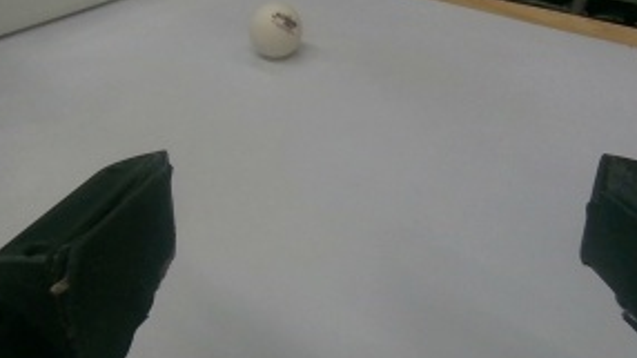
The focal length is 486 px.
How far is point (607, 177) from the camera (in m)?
0.081
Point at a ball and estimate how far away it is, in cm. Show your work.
Pixel: (275, 29)
Opposite edges: (276, 3), (276, 59)
Span in the image = 59 - 3 = 56 px
Physical span ~ 3.9 cm
Distance = focal length * physical span / span in the image = 486 * 3.9 / 56 = 33.8 cm
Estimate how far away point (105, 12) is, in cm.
44.3
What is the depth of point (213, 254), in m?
0.216
